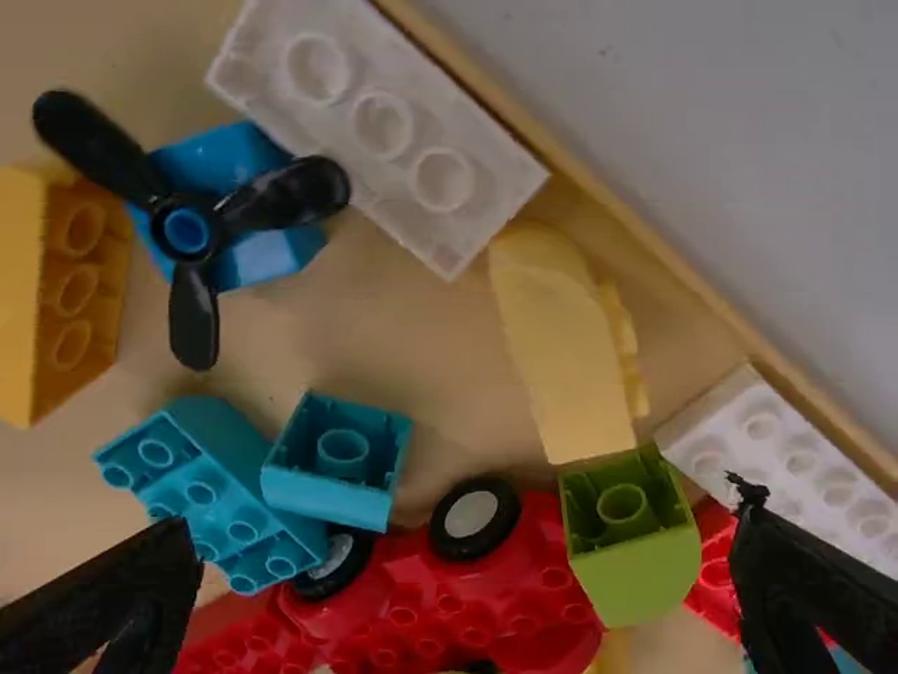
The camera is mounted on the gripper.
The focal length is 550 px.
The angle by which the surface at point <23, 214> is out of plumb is 83°.
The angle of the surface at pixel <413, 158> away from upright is 85°.
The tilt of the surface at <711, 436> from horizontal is 12°.
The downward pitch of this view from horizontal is 63°.
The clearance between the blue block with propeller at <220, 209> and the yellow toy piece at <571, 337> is 2.9 cm.
